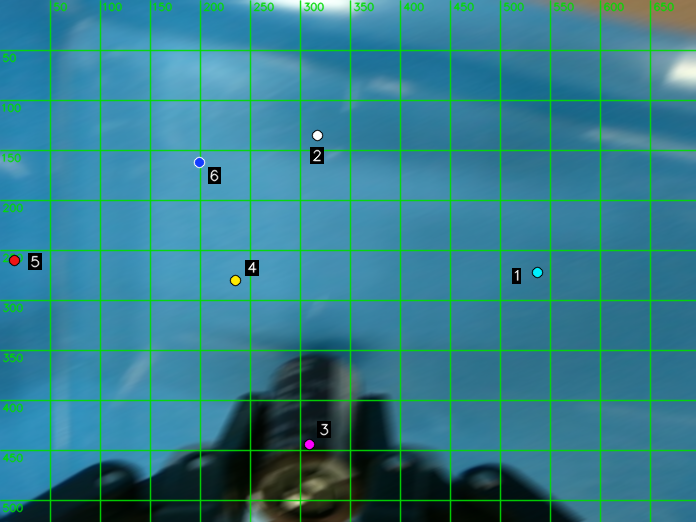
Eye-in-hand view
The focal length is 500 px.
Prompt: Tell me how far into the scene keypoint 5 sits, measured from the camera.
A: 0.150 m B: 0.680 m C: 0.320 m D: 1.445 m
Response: A

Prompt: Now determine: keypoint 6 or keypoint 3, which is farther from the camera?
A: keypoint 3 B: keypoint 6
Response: B

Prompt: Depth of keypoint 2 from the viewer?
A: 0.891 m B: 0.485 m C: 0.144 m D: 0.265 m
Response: C

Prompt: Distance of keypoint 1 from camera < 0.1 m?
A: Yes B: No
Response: B

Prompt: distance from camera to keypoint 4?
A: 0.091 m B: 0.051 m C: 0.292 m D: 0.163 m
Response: D

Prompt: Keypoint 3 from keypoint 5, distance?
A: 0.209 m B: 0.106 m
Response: B

